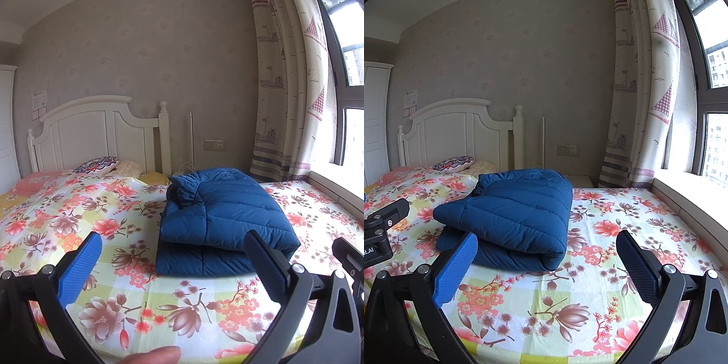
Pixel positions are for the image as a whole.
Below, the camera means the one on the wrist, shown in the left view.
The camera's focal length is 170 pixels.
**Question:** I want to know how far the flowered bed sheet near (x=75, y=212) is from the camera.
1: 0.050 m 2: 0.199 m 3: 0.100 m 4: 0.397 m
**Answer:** 4: 0.397 m

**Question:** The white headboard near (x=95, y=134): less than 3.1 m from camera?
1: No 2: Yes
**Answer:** 2: Yes

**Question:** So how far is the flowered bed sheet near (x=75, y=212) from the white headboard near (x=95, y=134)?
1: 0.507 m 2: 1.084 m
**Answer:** 2: 1.084 m

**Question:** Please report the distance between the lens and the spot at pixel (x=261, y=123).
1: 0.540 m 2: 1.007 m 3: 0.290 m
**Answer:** 2: 1.007 m

